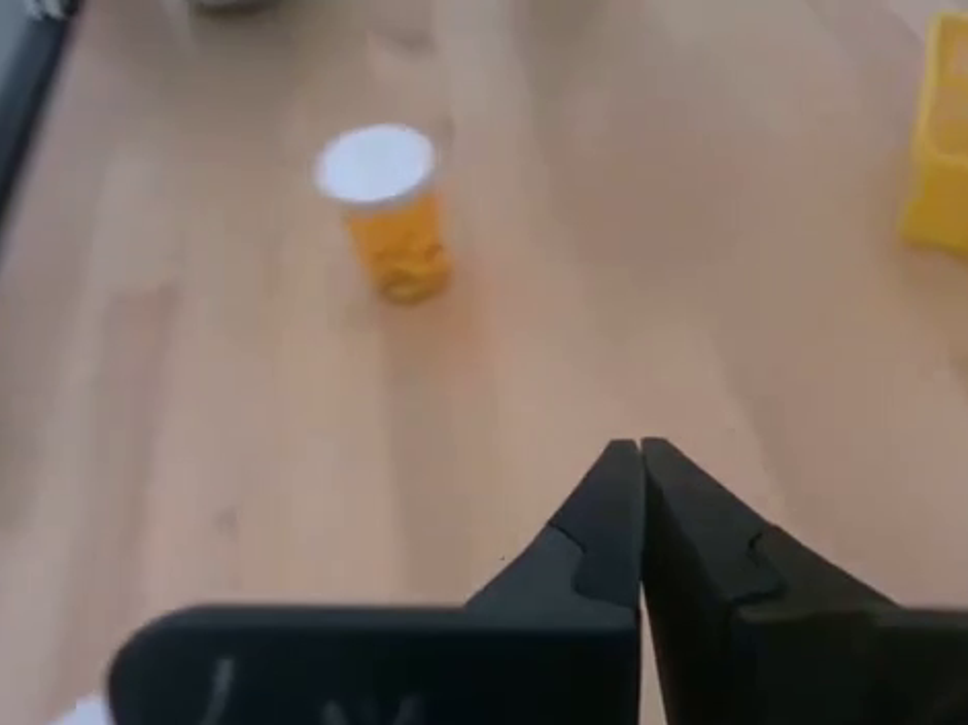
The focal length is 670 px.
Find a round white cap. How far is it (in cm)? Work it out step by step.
Pixel: (375, 163)
Opposite edges: (318, 165), (433, 165)
Apparent span = 433 - 318 = 115 px
Real span ≈ 4.5 cm
Depth = focal length × real span / apparent span = 670 × 4.5 / 115 = 26.2 cm
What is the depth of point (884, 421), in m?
0.268
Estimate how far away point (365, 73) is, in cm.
40.4
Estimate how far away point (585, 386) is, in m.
0.279
